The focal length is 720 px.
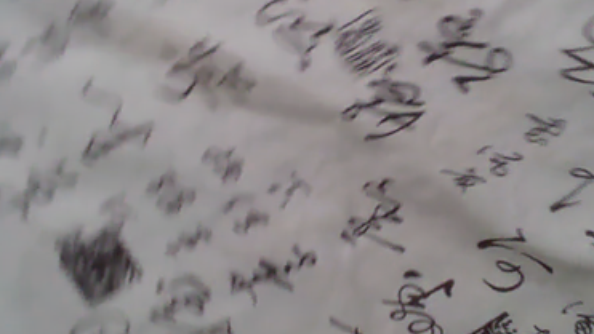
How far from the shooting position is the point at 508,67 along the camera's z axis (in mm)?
363

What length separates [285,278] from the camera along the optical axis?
364 millimetres

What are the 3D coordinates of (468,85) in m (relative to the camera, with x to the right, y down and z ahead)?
(0.087, -0.042, 0.363)

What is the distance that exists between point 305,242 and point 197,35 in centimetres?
11.5

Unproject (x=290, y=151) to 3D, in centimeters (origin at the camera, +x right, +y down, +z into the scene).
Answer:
(-0.3, -0.8, 36.3)

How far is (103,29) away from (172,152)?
68 millimetres

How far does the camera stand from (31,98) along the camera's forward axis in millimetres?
364

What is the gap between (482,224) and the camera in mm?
362

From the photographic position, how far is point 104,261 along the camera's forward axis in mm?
364

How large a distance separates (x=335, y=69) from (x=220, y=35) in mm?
59

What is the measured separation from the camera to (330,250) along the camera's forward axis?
364mm

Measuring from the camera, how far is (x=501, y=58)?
1.191 feet

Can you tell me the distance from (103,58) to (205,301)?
130 mm

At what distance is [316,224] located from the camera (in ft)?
1.193

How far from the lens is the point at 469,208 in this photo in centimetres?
36.2

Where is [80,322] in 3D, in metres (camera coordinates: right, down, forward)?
(-0.105, 0.076, 0.364)

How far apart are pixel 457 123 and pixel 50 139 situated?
0.201m

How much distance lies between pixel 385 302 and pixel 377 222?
0.041 meters
